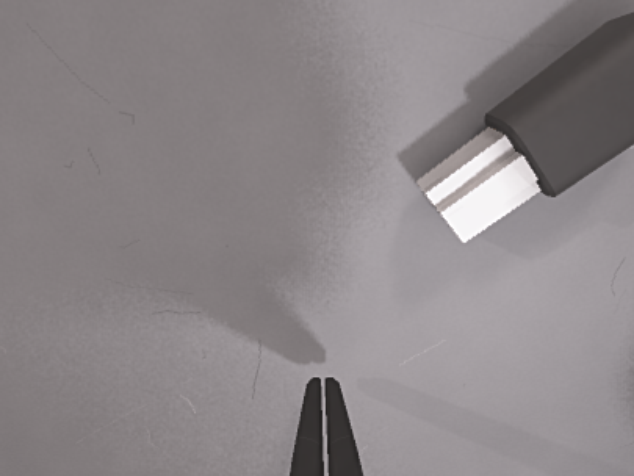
For this image, is the camera closer to point (85, 396) or not, when compared with point (307, 44)? (yes/no) No
How far away does the plug at (576, 115) sit from the point where this was shot? 6.4 cm
Distance of point (151, 165) from the lens? 7.8 cm
how far is the plug at (576, 115) from point (132, 160) in real life 7.2 cm
Point (151, 165) to point (85, 396), how far? 6.1 cm
